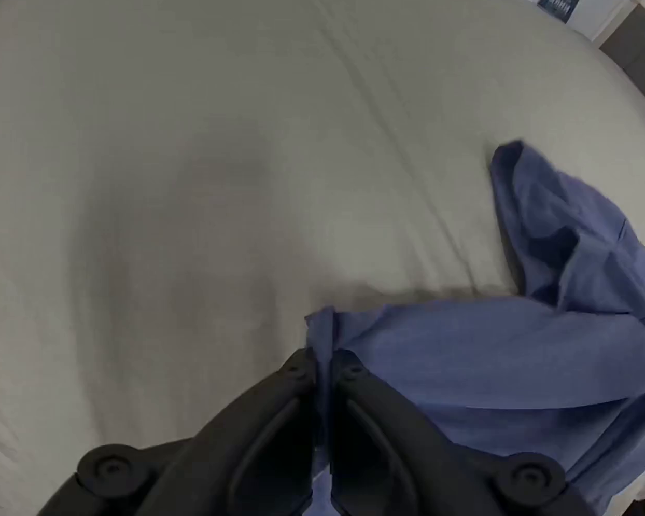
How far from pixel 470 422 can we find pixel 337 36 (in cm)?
30.9

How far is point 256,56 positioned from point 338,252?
0.527 feet

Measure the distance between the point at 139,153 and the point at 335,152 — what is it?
0.394 ft

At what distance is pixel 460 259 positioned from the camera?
16.9 cm

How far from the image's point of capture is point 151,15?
0.181 metres

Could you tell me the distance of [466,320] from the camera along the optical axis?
0.501 feet

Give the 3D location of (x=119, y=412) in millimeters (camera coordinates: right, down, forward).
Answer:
(-101, 80, 113)

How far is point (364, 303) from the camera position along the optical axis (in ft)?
0.494

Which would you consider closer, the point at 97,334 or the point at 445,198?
the point at 97,334

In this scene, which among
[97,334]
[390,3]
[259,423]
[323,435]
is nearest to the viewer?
[259,423]

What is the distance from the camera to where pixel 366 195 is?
0.167 meters

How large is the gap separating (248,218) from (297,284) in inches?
1.70

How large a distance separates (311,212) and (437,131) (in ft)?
0.393

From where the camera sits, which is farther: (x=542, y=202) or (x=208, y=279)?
(x=542, y=202)

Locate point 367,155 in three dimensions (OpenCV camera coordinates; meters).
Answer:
(0.028, -0.063, 0.174)

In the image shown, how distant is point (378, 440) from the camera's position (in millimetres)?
65

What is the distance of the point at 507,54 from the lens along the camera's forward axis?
0.277m

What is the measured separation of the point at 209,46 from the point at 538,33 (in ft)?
2.154

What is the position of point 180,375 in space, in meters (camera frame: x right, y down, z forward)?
(-0.068, 0.058, 0.125)

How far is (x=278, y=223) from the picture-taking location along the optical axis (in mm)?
152

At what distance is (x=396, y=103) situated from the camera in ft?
0.633

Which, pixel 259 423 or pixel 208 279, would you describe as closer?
pixel 259 423

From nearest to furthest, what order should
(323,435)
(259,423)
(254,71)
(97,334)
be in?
(259,423) → (323,435) → (97,334) → (254,71)
